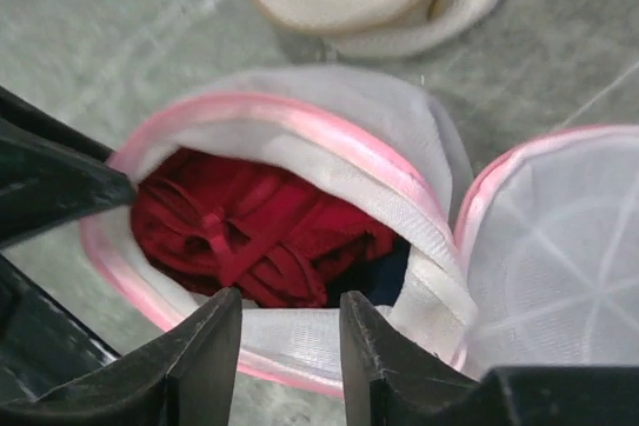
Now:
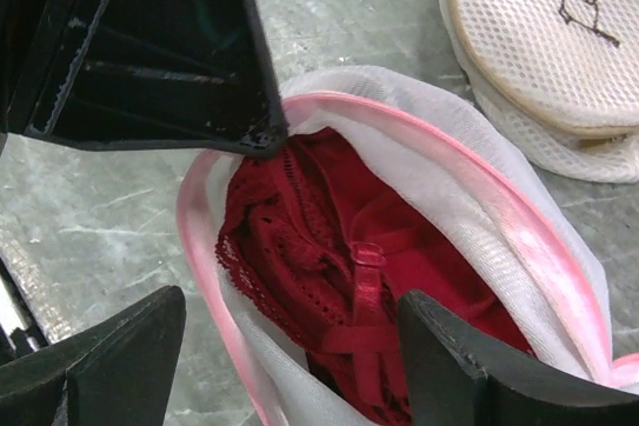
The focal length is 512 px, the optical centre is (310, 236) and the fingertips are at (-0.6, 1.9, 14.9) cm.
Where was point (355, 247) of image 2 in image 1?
[204, 219]
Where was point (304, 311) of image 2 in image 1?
[199, 276]
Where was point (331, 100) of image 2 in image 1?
[156, 131]
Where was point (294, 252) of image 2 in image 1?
[172, 246]
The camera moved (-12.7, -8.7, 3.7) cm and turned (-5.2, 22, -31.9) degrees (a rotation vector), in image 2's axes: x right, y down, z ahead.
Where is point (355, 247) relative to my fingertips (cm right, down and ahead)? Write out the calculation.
Same point in image 1: (204, 219)
Lens distortion: small
With the camera's turn undone = (204, 219) rotated by (5.2, -22, 31.9) degrees = (23, 44)
Disparity in x = 23 − 355 = -332 px
Pixels from centre = 23 − 310 = -287 px
Depth = (focal length × move right − pixels from centre × move ahead) ÷ disparity = (512 × (-12.7) − (-287) × 3.7) ÷ (-332) = (-6502.4 − (-1061.9)) ÷ (-332) = -5440.5 ÷ (-332) = 16.4 cm
Right of the camera = (x − centre x) × depth ÷ focal length = (355 − 310) × 16.4 ÷ 512 = 1.4 cm
Down from the camera = (y − centre y) × depth ÷ focal length = (247 − 236) × 16.4 ÷ 512 = 0.4 cm
Offset = (right, down, depth) − fingertips = (1.4, 0.4, 16.4) − (-0.6, 1.9, 14.9) = (2.0, -1.5, 1.5) cm
Is that point where the fingertips would close? no
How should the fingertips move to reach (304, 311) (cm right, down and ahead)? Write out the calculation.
Same point in image 1: (199, 276)
Lens distortion: small
With the camera's turn undone = (199, 276) rotated by (5.2, -22, 31.9) degrees = (-19, 97)
Disparity in x = -19 − 304 = -323 px
Pixels from centre = -19 − 310 = -329 px
Depth = (focal length × move right − pixels from centre × move ahead) ÷ disparity = (512 × (-12.7) − (-329) × 3.7) ÷ (-323) = (-6502.4 − (-1217.3)) ÷ (-323) = -5285.1 ÷ (-323) = 16.4 cm
Right of the camera = (x − centre x) × depth ÷ focal length = (304 − 310) × 16.4 ÷ 512 = -0.2 cm
Down from the camera = (y − centre y) × depth ÷ focal length = (311 − 236) × 16.4 ÷ 512 = 2.4 cm
Offset = (right, down, depth) − fingertips = (-0.2, 2.4, 16.4) − (-0.6, 1.9, 14.9) = (0.4, 0.5, 1.5) cm
Is that point where the fingertips would close? maybe
